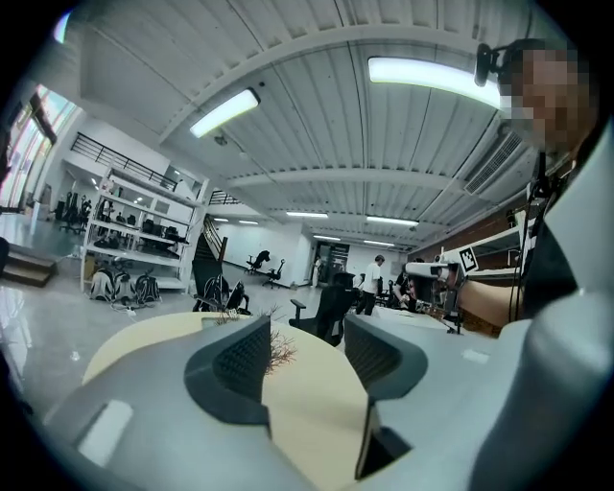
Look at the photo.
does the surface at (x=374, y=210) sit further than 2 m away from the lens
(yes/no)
yes
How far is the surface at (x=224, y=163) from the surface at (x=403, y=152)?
around 3.39 m
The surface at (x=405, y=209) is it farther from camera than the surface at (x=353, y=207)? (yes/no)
no
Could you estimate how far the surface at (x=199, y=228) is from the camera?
around 2.86 m
